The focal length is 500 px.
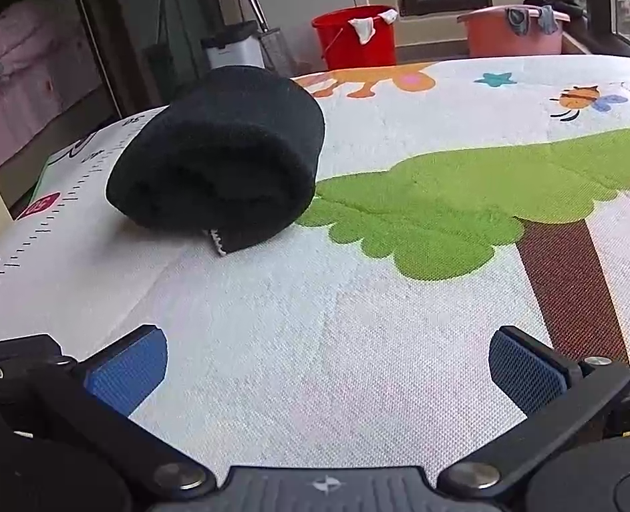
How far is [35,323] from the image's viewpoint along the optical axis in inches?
11.89

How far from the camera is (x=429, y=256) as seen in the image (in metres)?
0.275

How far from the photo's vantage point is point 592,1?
133.2 cm

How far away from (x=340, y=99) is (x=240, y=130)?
249 mm

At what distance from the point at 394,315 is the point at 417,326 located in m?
0.014

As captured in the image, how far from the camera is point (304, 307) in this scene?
0.874ft

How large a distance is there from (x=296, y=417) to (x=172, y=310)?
11.5cm

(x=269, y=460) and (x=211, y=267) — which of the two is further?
(x=211, y=267)

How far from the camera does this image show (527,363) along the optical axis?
108mm

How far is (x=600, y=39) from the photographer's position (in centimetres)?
135.9

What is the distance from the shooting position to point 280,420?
0.695 ft

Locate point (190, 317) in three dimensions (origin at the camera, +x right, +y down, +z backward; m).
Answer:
(-0.071, 0.036, -0.278)

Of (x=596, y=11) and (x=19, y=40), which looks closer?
(x=596, y=11)

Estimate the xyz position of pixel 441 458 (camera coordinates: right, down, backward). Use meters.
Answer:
(0.048, 0.080, -0.179)

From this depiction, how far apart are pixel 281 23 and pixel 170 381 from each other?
87.33 inches

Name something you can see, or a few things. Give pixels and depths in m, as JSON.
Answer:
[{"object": "mat", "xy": [389, 327], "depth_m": 0.241}, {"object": "orange basin", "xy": [512, 33], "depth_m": 1.422}]

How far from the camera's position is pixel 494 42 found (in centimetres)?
149.7
